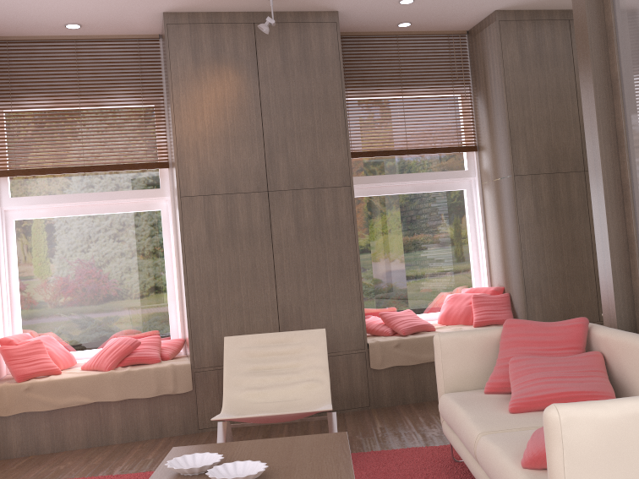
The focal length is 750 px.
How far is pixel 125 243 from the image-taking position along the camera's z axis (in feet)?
20.8

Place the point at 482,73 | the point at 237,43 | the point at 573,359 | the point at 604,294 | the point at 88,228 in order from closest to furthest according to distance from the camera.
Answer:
the point at 573,359
the point at 604,294
the point at 237,43
the point at 88,228
the point at 482,73

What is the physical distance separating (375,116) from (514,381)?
3.53 m

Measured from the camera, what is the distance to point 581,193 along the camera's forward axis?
653cm

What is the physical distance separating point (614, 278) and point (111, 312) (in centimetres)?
401

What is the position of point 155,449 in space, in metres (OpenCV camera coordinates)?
(-1.15, 1.47, 5.29)

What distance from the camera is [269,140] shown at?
5.93m

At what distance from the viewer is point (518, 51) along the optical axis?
21.2 ft

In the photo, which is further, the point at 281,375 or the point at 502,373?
the point at 281,375

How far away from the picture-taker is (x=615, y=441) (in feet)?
7.08

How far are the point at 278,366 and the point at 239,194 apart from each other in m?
1.50

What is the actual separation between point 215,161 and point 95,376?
1841 mm

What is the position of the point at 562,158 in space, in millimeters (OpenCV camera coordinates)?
(2117, -707, 6502)

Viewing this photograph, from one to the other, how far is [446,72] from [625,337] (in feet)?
12.9

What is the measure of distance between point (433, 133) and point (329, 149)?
4.24 ft

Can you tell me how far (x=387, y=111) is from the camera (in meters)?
6.78

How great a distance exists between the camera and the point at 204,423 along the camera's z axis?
5.72 m

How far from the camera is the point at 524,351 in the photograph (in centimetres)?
404

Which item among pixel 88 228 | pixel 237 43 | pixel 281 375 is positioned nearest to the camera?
pixel 281 375

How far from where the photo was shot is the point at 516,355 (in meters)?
4.04

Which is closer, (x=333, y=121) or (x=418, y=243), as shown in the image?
(x=333, y=121)

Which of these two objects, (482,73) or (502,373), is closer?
(502,373)

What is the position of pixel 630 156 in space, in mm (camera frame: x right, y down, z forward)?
(1718, -457, 4112)
